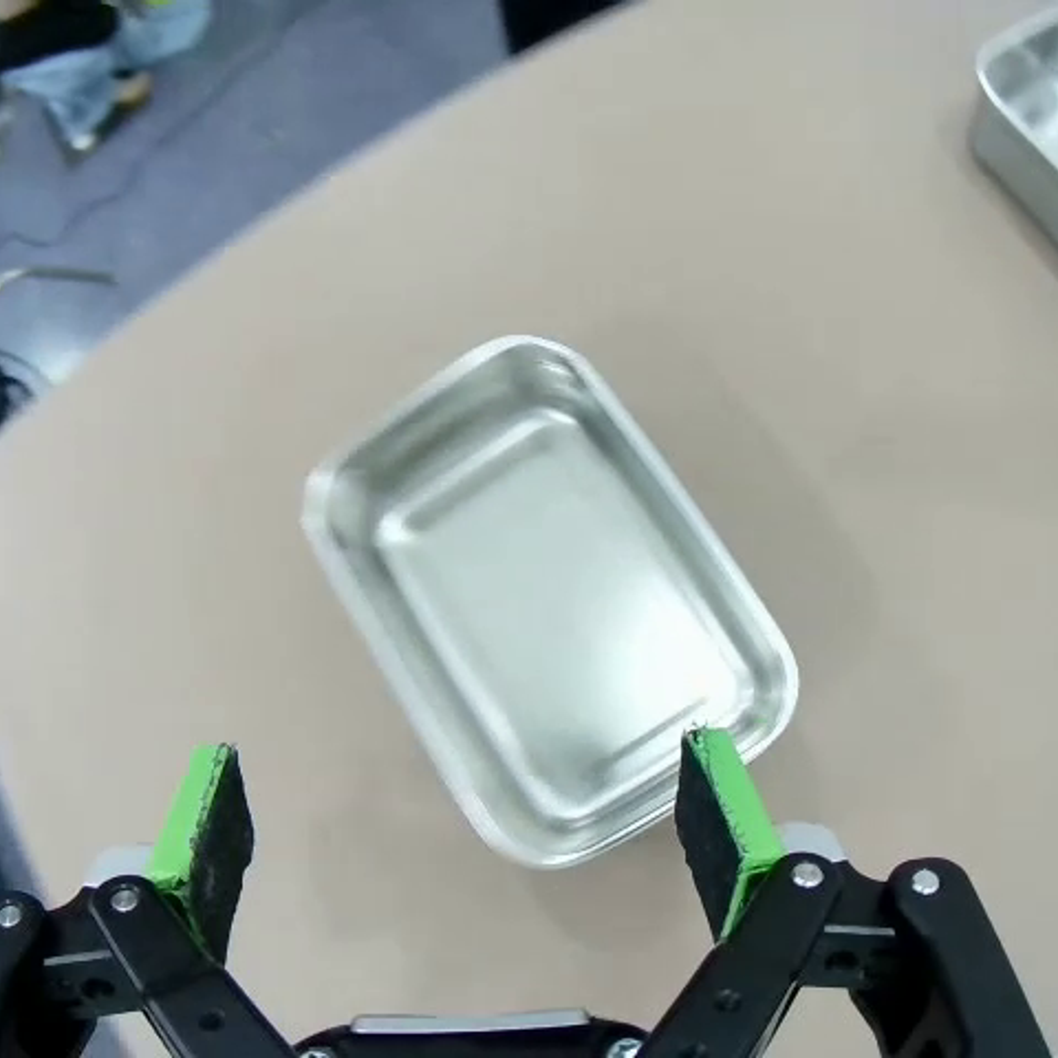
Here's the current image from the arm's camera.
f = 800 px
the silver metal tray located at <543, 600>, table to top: 0.046 meters
